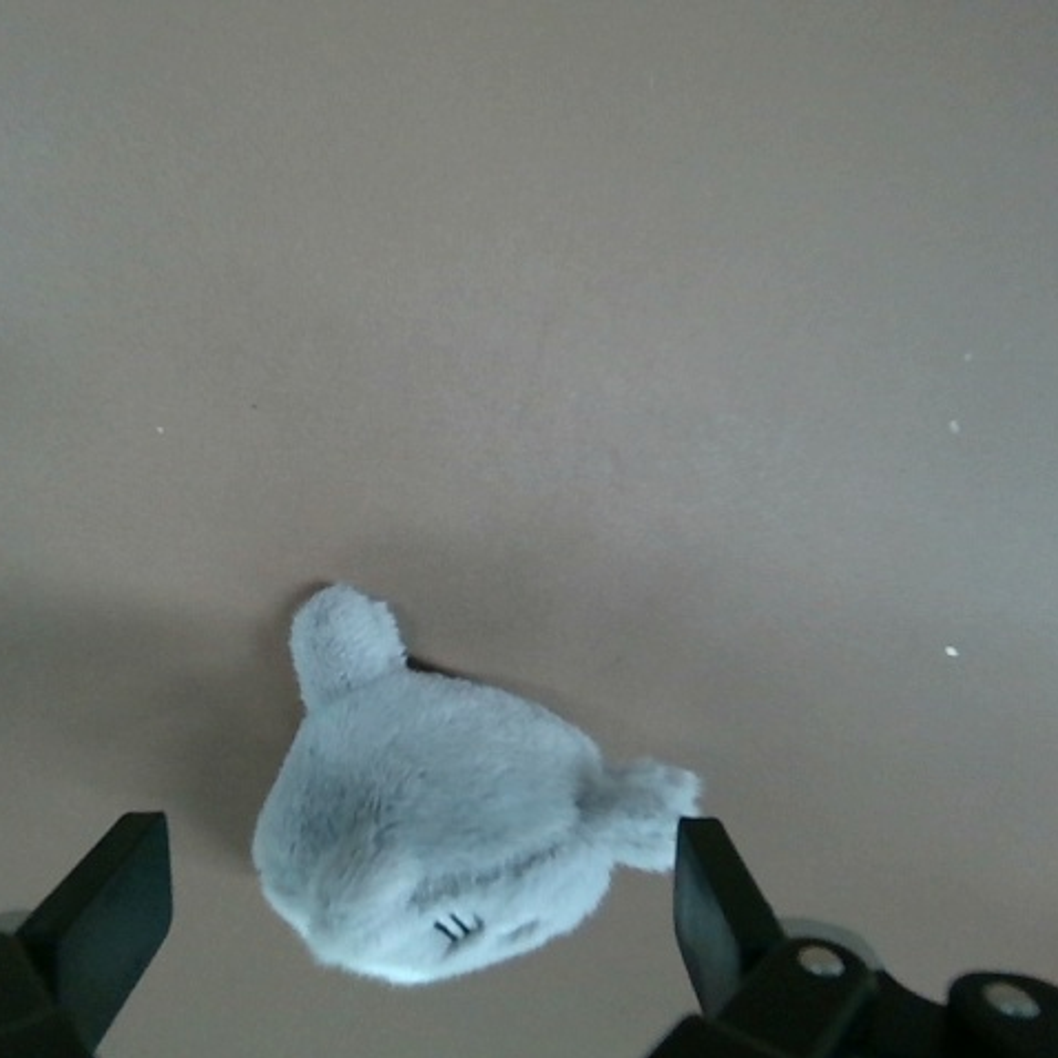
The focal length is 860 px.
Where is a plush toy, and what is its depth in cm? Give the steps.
Pixel: (448, 828)
Endpoints: (356, 970), (508, 695)
Size in pixels = √((508 − 356)² + (970 − 695)²) = 314 px
True size ≈ 7.8 cm
Distance = focal length × true size ÷ size in pixels = 860 × 7.8 ÷ 314 = 21.4 cm
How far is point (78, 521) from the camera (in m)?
0.225
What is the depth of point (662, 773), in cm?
24.8
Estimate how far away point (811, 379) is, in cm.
28.2
